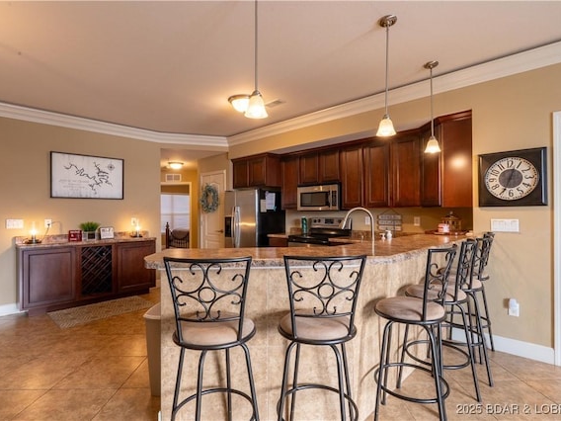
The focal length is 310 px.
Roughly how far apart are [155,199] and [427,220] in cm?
424

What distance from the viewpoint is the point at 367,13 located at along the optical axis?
2.13 meters

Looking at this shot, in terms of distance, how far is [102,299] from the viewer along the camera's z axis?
434cm

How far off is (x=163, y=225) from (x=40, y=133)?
24.0ft

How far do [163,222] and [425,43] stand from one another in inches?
411

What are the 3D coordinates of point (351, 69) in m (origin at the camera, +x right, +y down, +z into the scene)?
(0.68, -1.35, 2.94)

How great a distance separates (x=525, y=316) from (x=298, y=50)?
3.02m

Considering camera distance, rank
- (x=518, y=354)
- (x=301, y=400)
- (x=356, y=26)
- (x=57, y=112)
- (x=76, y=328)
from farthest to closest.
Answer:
1. (x=57, y=112)
2. (x=76, y=328)
3. (x=518, y=354)
4. (x=356, y=26)
5. (x=301, y=400)

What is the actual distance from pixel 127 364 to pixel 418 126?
147 inches

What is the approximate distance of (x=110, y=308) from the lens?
4055 millimetres

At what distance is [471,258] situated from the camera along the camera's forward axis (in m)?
2.16

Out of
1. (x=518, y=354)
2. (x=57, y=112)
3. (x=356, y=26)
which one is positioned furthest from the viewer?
(x=57, y=112)

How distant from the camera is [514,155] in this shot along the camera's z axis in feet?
8.84

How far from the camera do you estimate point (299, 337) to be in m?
1.54

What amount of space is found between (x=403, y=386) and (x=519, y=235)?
1.66m

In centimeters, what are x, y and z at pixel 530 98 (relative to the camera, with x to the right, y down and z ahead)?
(215, -96, 263)

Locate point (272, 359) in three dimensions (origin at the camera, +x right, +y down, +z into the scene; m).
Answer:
(-0.05, 0.89, 1.84)

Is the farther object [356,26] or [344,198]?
[344,198]

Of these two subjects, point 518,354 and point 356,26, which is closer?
point 356,26

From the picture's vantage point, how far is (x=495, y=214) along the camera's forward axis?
2819mm

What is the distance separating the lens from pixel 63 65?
2.85 metres

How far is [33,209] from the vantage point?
4.12 m

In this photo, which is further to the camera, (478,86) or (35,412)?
(478,86)
